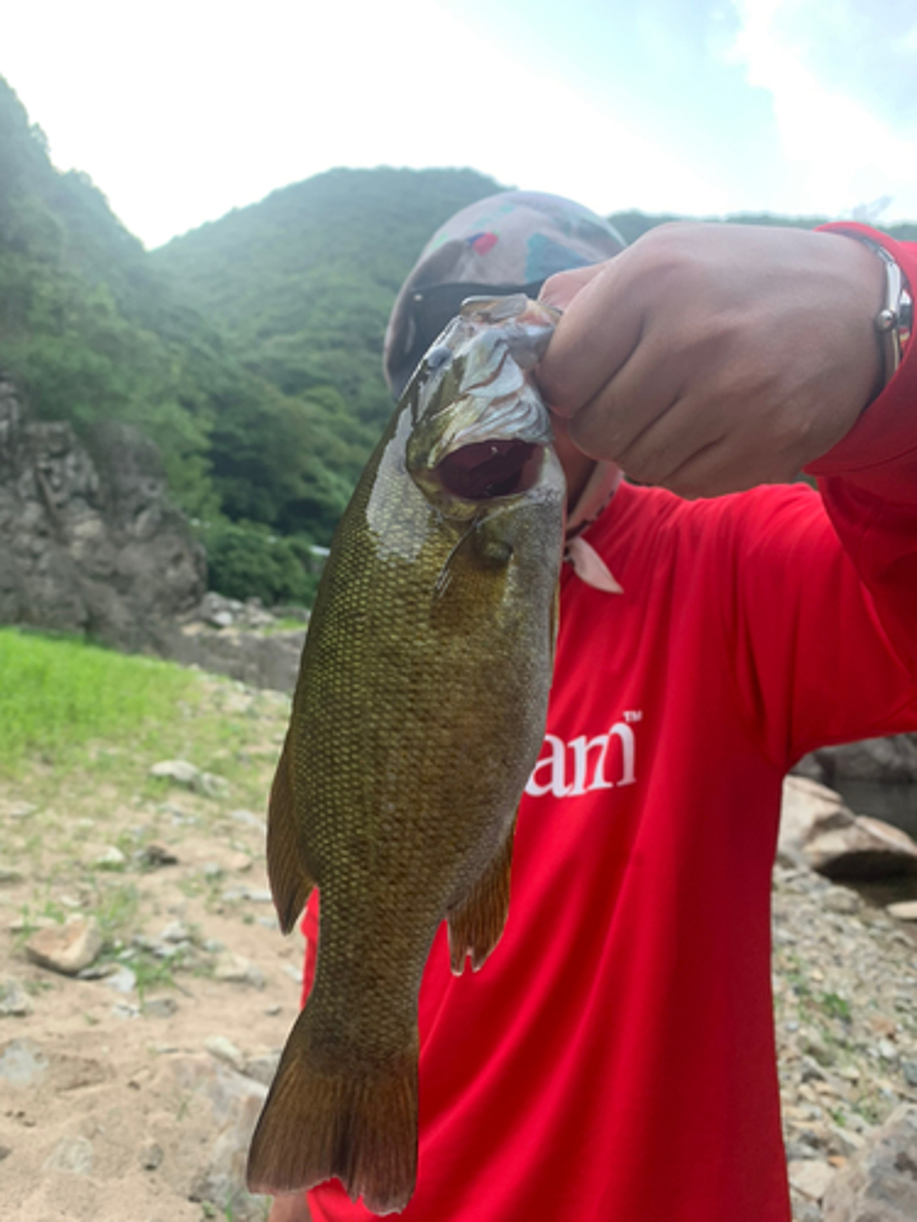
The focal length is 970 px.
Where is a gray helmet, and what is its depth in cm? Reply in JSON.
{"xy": [490, 265], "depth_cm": 77.6}
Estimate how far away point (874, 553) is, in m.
0.439
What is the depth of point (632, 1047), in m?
0.503
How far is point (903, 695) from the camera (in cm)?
48.1
